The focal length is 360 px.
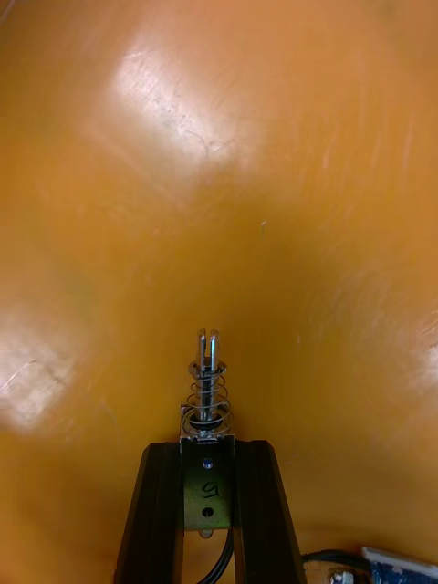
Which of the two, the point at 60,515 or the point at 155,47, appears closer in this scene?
the point at 155,47

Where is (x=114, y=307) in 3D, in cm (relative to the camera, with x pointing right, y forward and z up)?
(-2.6, 9.8, -0.7)

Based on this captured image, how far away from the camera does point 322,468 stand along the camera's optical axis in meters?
0.11

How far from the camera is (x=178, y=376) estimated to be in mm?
102

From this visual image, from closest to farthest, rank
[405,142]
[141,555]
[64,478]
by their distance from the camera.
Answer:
[141,555], [405,142], [64,478]

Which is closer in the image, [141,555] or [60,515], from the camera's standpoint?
[141,555]

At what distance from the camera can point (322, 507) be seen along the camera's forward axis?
0.363 ft

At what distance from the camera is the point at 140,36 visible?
84mm

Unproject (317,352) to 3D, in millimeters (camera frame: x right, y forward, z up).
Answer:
(30, 100, -19)

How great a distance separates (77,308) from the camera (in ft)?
0.32

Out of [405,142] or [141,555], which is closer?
[141,555]

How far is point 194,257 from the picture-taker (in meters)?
0.10

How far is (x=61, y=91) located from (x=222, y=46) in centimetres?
4.0

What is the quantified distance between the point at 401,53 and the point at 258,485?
10.7cm

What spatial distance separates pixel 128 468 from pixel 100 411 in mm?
21

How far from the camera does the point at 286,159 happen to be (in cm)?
8.9

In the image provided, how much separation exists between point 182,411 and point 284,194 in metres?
0.07

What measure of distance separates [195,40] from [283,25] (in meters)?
0.02

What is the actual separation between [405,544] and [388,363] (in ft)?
0.21

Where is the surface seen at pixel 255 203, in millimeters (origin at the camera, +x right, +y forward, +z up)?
(11, 92, 20)

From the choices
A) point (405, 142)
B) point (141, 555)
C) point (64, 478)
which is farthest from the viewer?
point (64, 478)

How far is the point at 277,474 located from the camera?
8.7 cm

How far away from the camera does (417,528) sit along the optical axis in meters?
0.11
